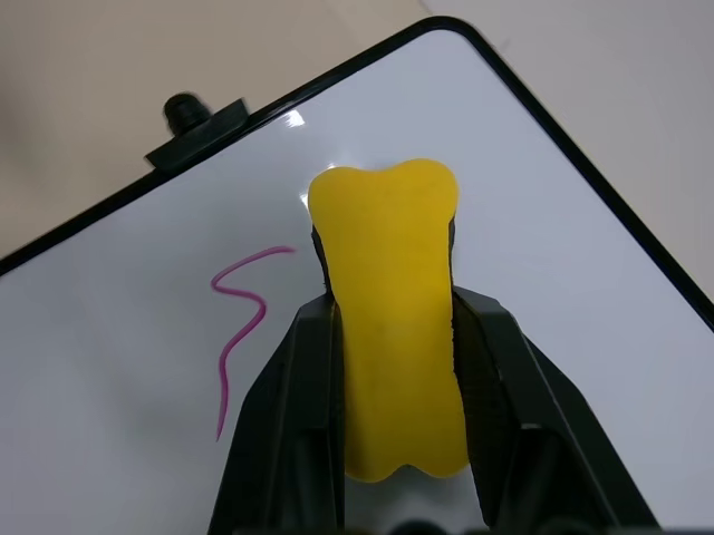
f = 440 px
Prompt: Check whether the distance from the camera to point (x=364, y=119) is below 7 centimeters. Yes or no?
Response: no

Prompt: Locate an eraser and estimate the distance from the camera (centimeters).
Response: (x=391, y=323), 9.2 centimeters

